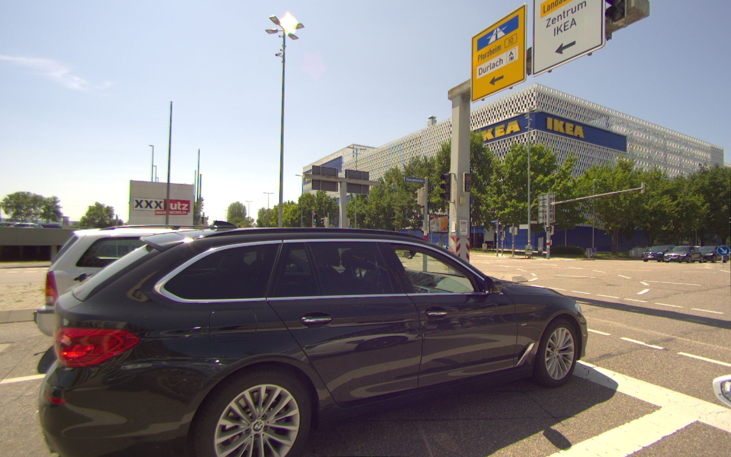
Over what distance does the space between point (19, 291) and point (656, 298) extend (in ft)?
46.4

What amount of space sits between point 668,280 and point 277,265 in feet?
48.4

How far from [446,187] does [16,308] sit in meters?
9.92

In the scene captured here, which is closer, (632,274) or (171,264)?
(171,264)

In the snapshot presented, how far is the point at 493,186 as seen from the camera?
54.5m

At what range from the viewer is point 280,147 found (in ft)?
76.2

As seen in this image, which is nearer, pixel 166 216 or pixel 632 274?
pixel 632 274

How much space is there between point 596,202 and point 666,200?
8.88 meters

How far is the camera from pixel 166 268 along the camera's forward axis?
2140 mm

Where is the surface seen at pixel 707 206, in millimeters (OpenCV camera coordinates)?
(60046, -4200, 66450)

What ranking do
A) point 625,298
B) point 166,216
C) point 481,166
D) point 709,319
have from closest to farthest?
point 709,319 < point 625,298 < point 166,216 < point 481,166

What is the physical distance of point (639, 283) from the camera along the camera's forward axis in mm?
11898

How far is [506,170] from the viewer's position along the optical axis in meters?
51.7

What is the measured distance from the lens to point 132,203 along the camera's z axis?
3226 centimetres

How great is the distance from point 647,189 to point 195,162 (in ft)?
202

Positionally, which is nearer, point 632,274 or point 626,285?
point 626,285

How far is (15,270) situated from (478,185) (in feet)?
181

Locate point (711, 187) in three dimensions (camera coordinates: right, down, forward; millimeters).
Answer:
(60582, -7338, 66228)

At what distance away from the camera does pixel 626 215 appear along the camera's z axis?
58888 millimetres

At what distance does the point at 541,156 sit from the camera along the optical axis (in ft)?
184

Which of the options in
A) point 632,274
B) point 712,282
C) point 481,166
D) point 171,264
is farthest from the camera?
point 481,166

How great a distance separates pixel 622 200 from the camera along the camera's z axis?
48555 millimetres

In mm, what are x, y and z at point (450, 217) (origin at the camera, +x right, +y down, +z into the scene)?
(2513, -409, 11422)
